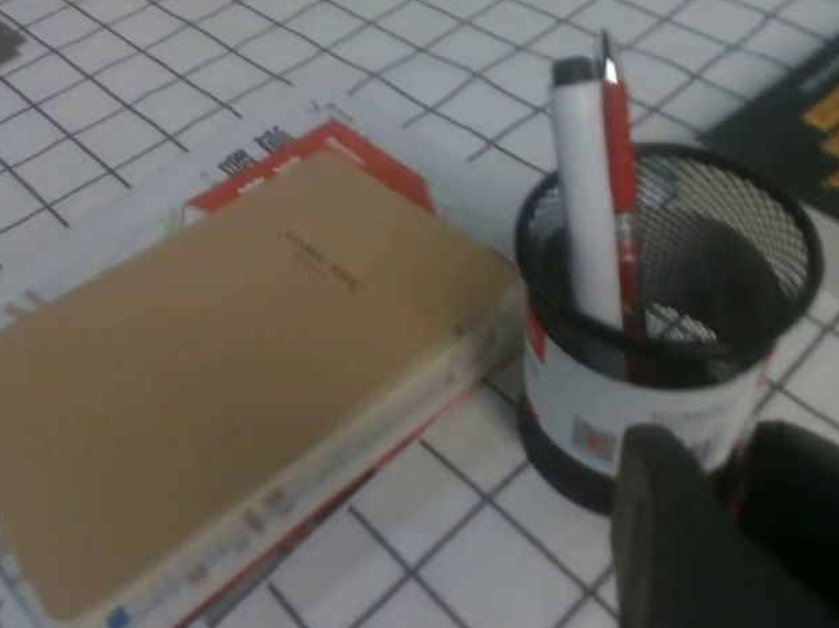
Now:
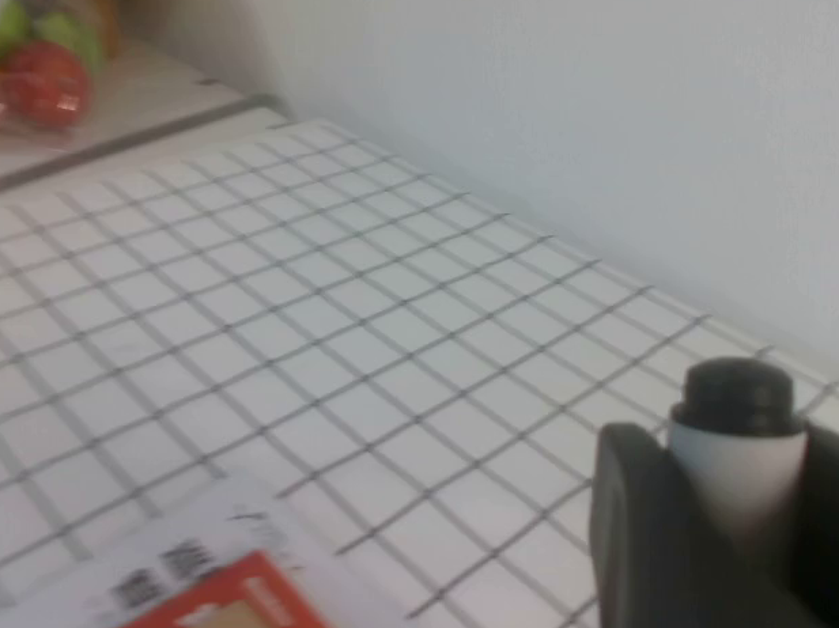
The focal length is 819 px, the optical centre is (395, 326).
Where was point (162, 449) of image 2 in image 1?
[238, 73]
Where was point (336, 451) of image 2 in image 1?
[390, 58]
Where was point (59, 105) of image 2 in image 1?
out of view
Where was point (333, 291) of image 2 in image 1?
out of view
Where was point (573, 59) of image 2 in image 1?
out of view
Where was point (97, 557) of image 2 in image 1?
[200, 147]
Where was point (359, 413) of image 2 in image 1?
[408, 28]
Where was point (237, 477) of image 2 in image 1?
[306, 83]
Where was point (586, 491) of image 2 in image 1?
[622, 58]
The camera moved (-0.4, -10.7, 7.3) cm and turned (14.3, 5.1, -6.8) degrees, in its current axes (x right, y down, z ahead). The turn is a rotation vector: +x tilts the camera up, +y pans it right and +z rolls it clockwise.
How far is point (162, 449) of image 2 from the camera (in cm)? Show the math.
Match in image 1: (238, 73)
Lens distortion: small
With the camera's turn undone = (238, 73) rotated by (-14.3, -5.1, 6.8) degrees = (189, 262)
Disparity in y = 262 - 449 = -187 px
Pixels from centre = 262 - 326 = -64 px
Depth = (focal length × move down - pixels from centre × move ahead) / disparity = (819 × (-10.7) - (-64) × 7.3) / (-187) = (-8763.3 - (-467.2)) / (-187) = -8296.1 / (-187) = 44.4 cm
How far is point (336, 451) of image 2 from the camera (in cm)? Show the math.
Match in image 1: (390, 58)
Lens distortion: small
With the camera's turn undone = (390, 58) rotated by (-14.3, -5.1, 6.8) degrees = (337, 268)
Disparity in y = 268 - 451 = -183 px
Pixels from centre = 268 - 326 = -58 px
Depth = (focal length × move down - pixels from centre × move ahead) / disparity = (819 × (-10.7) - (-58) × 7.3) / (-183) = (-8763.3 - (-423.4)) / (-183) = -8339.9 / (-183) = 45.6 cm
